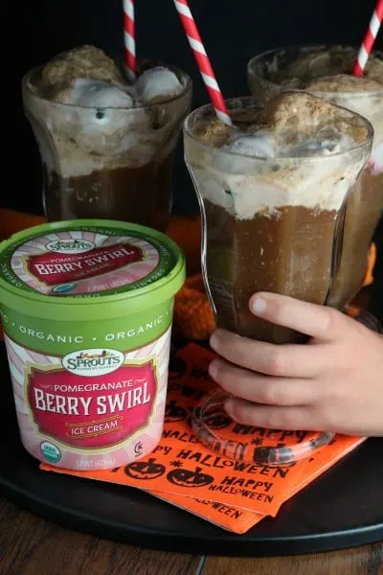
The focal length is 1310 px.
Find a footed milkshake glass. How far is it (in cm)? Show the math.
Location: (267, 247)
Opposite edges: (247, 460), (259, 106)
Span in the image = √((259 - 247)² + (460 - 106)²) = 354 px
Real span ≈ 17.3 cm
Depth = focal length · real span / span in the image = 1310 · 17.3 / 354 = 64.0 cm
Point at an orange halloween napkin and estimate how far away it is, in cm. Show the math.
Location: (213, 470)
Opposite edges: (40, 467), (310, 481)
Span in the image = √((310 - 40)² + (481 - 467)²) = 270 px
Real span ≈ 13.2 cm
Depth = focal length · real span / span in the image = 1310 · 13.2 / 270 = 64.0 cm
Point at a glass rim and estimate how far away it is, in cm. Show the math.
Location: (277, 157)
Opposite edges: (183, 126), (372, 140)
Span in the image = √((372 - 183)² + (140 - 126)²) = 190 px
Real span ≈ 9.3 cm
Depth = focal length · real span / span in the image = 1310 · 9.3 / 190 = 64.1 cm
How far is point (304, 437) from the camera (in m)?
0.67
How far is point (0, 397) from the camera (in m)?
0.71
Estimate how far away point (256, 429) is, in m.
0.68
